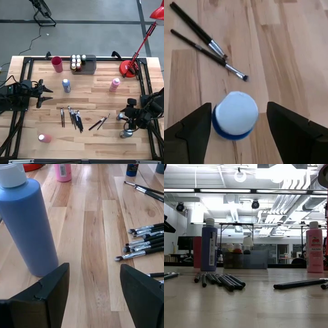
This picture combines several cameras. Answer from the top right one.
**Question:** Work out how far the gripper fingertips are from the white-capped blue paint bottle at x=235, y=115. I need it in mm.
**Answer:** 21 mm

